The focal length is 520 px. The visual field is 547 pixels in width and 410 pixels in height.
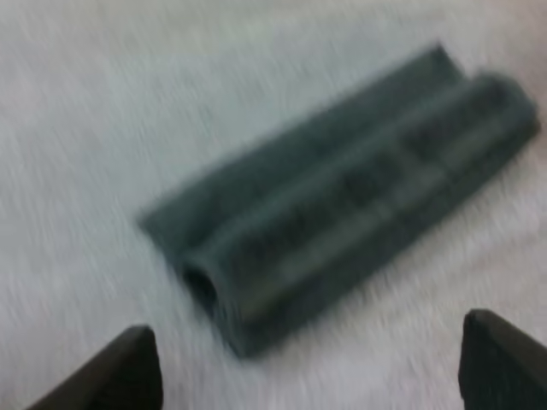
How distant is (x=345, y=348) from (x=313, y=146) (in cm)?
14.3

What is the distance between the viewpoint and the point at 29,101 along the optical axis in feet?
1.12

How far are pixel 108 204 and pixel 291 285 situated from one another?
0.13 m

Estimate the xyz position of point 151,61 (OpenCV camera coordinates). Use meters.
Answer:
(-0.094, -0.108, 0.371)

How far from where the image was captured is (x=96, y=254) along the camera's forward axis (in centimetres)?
31.6

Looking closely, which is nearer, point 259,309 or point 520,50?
point 259,309

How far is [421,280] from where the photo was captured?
1.179 ft

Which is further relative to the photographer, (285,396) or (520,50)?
(520,50)

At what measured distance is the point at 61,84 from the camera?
0.35 metres

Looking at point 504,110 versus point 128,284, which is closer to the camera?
point 128,284

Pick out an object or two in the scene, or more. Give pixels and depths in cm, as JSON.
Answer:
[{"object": "folded towel", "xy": [342, 214], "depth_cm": 36.1}]

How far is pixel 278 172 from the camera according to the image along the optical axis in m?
0.36

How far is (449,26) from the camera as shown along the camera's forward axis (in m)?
0.45

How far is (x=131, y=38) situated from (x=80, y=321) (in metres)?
0.20

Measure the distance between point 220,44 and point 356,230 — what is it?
0.17 metres

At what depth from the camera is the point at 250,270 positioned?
13.09 inches

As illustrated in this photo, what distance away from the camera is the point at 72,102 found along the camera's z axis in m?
0.35

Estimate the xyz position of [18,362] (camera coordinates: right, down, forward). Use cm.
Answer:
(-14.5, 8.1, 28.6)
